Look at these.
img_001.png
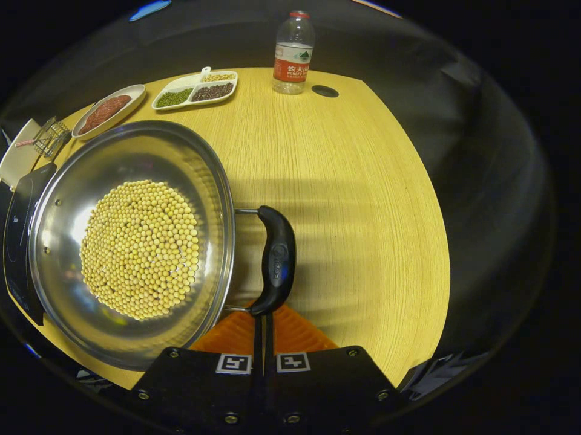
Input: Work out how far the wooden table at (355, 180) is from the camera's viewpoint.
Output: In camera coordinates, the wooden table at (355, 180) has a depth of 227mm.
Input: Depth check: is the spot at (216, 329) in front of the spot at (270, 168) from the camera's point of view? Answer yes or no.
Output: Yes
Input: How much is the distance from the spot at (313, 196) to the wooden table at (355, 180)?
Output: The spot at (313, 196) and the wooden table at (355, 180) are 64mm apart.
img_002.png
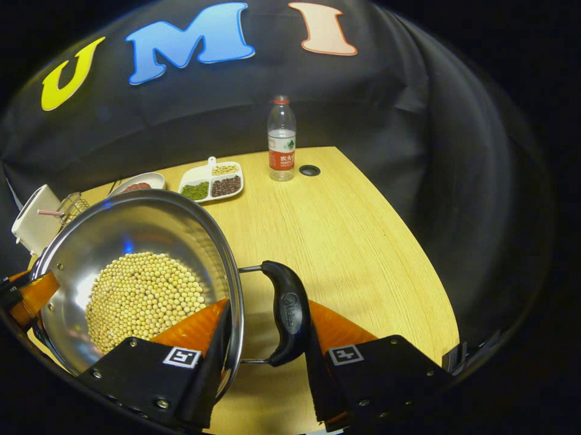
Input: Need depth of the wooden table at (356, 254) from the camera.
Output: The distance between the lens and the wooden table at (356, 254) is 305mm.
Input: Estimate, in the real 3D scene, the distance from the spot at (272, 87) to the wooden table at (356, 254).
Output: Measured point to point, the spot at (272, 87) and the wooden table at (356, 254) are 503mm apart.
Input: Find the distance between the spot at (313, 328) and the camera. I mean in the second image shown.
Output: The photo places the spot at (313, 328) at a depth of 93mm.
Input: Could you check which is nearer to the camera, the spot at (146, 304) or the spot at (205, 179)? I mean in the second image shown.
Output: Between the spot at (146, 304) and the spot at (205, 179), the one that comes first in depth is the spot at (146, 304).
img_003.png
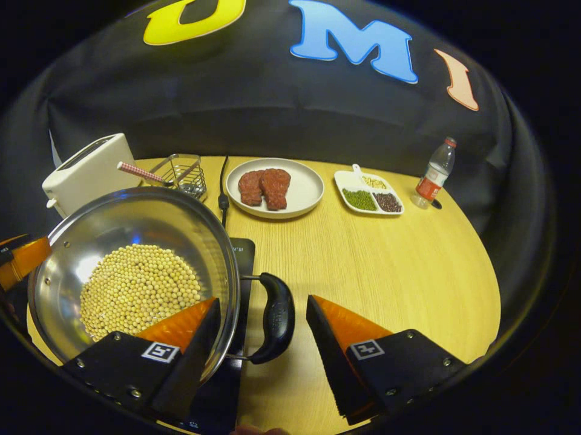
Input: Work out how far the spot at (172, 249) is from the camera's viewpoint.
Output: Looking through the camera, the spot at (172, 249) is about 202mm away.
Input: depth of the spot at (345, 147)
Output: The spot at (345, 147) is at a depth of 510mm.
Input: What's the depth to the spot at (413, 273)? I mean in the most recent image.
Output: The distance between the camera and the spot at (413, 273) comes out to 293mm.
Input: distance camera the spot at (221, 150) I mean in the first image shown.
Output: Looking through the camera, the spot at (221, 150) is about 225mm away.
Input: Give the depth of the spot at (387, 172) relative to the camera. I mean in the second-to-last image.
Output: From the lens, the spot at (387, 172) is about 632mm away.
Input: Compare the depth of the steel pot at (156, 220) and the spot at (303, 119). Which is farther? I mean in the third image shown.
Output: Looking at the steel pot at (156, 220) and the spot at (303, 119), the one further back is the spot at (303, 119).
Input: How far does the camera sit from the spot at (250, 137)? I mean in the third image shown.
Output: The spot at (250, 137) is at a depth of 477mm.
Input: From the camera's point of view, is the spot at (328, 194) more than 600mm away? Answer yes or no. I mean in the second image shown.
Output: No
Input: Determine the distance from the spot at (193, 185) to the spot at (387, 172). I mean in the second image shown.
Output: Going straight from the spot at (193, 185) to the spot at (387, 172) covers 636mm.
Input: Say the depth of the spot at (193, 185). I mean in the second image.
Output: The camera sees the spot at (193, 185) at a depth of 429mm.
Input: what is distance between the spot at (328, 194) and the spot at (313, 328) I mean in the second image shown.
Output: The distance separating the spot at (328, 194) and the spot at (313, 328) is roughly 358mm.
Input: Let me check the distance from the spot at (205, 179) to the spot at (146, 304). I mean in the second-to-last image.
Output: The spot at (146, 304) lies at a distance from the spot at (205, 179) of about 374mm.
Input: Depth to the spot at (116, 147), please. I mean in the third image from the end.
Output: The spot at (116, 147) sits 147mm from the camera.
